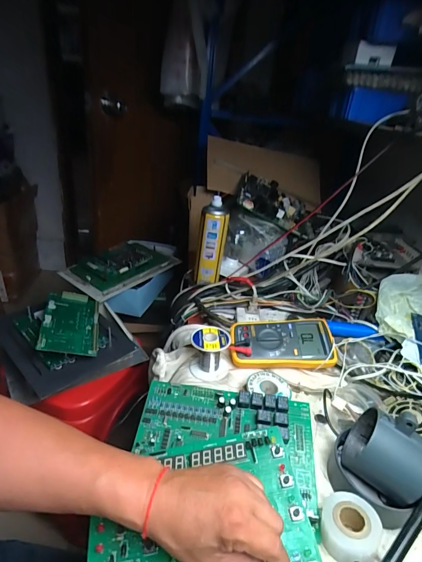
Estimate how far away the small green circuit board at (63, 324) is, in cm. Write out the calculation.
Edge pixels: (67, 291), (67, 354)
Actual span ≈ 14.7 cm
Apparent span = 354 − 291 = 63 px
Focal length ≈ 330 px
Depth = focal length × actual span ÷ apparent span = 330 × 14.7 ÷ 63 = 77.0 cm
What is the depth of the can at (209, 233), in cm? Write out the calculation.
Edge pixels: (218, 194), (206, 284)
Actual span ≈ 21.8 cm
Apparent span = √((218 − 206)² + (284 − 194)²) = 91 px
Depth = focal length × actual span ÷ apparent span = 330 × 21.8 ÷ 91 = 79.1 cm
